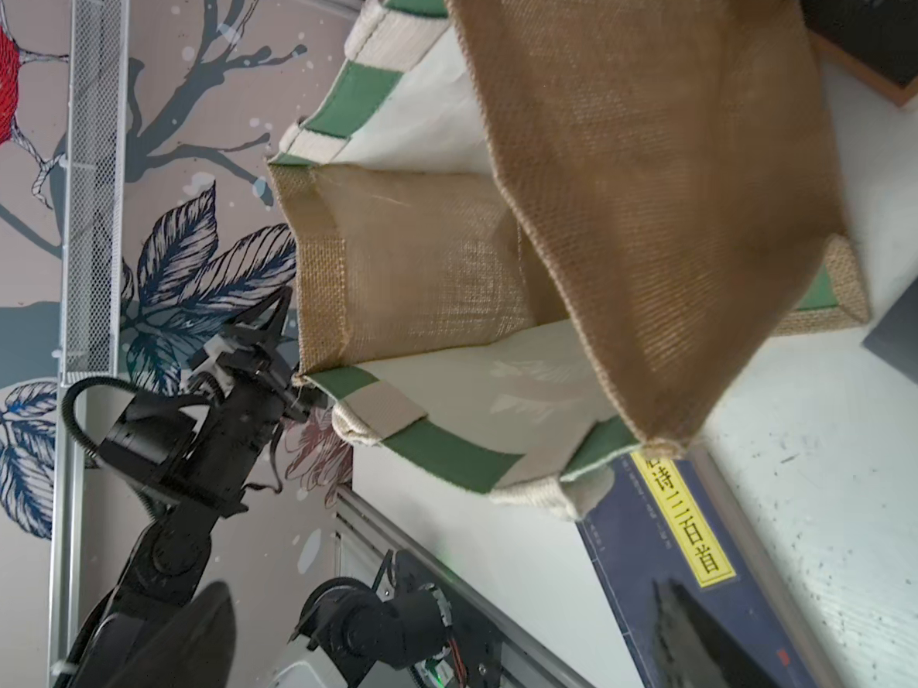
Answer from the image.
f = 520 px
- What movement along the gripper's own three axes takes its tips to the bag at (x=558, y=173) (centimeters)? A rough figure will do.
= right by 4 / up by 5 / forward by 11
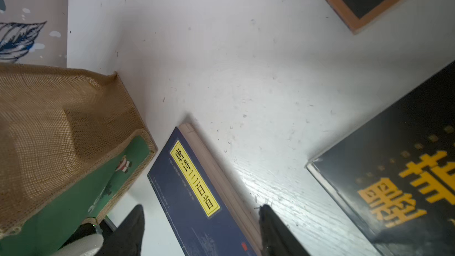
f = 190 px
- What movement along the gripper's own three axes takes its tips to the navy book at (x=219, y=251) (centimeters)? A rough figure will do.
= right by 2 / down by 14 / forward by 6
